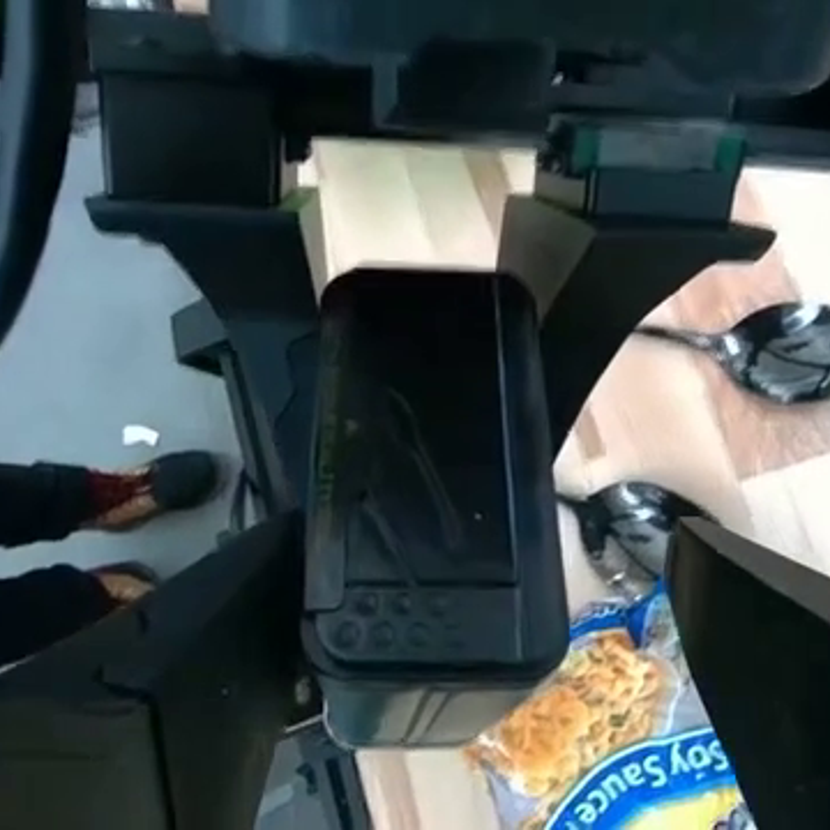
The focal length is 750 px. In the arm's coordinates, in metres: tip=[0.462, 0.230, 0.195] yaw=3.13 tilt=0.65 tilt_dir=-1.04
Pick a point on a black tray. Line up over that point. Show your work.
Black tray: pixel (427, 483)
Where the gripper would land: (495, 546)
Gap right in the image: about -0.001 m
Gap up in the image: about 0.007 m
Image right, in the arm's axes = (cos(yaw), sin(yaw)) = (cos(3.13), sin(3.13)) = (-1.000, 0.012)
Image up, in the arm's axes = (-sin(yaw), cos(yaw)) = (-0.012, -1.000)
Move = gap right * image right + gap up * image up = -0.001 * (-1.000, 0.012) + 0.007 * (-0.012, -1.000) = (0.001, -0.007) m
Target = tip + move = (0.462, 0.230) + (0.001, -0.007) = (0.463, 0.223) m
Distance to move = sqrt(0.001^2 + (-0.007)^2) = 0.007 m
Already lined up (within 0.02 m)? 0.007 < 0.02, so yes
